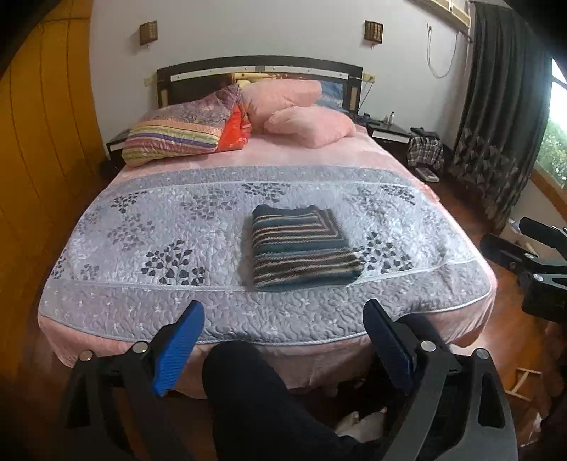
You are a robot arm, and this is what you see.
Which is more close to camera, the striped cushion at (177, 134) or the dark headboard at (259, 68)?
The striped cushion
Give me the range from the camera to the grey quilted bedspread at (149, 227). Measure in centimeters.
82.4 cm
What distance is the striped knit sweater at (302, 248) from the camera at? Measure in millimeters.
737 mm
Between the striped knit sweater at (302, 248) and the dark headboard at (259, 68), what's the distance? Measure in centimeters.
198.2 cm
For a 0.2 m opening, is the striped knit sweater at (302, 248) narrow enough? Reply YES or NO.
NO
